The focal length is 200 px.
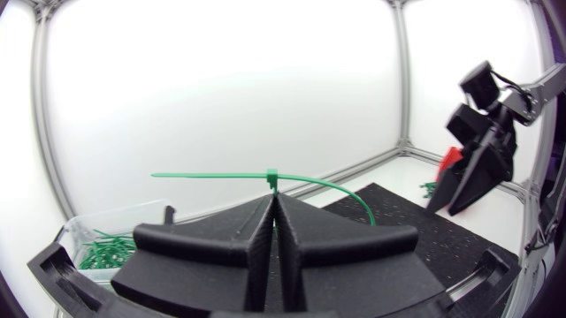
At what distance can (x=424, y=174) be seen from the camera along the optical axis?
0.625 metres

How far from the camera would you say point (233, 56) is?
0.475 metres

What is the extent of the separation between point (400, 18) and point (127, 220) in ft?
3.888

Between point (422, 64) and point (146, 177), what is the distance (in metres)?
1.105

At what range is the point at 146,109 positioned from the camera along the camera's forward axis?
0.416 m

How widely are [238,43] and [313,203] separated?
50.9 cm

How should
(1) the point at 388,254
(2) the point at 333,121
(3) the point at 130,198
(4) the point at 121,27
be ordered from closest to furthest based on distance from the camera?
(1) the point at 388,254, (4) the point at 121,27, (3) the point at 130,198, (2) the point at 333,121

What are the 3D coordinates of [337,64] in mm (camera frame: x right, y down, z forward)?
(209, -265, 610)

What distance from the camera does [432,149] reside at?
707 millimetres

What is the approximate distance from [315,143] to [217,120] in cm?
32.1

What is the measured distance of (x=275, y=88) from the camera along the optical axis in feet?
1.784

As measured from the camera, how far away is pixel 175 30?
0.395 metres

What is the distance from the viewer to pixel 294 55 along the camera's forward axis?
1.777 ft

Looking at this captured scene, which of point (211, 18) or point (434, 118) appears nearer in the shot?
point (211, 18)

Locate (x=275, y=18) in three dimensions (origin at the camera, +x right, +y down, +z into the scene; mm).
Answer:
(2, -354, 488)

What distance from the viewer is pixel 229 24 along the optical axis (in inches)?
17.53

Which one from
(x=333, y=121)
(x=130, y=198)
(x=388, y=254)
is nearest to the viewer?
(x=388, y=254)

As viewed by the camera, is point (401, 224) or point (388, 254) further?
point (401, 224)

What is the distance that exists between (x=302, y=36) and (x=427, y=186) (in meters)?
0.559

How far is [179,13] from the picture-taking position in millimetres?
385

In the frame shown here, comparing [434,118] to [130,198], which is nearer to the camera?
[130,198]

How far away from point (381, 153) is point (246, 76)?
2.211ft

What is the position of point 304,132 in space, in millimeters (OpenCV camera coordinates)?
(93, -35, 618)
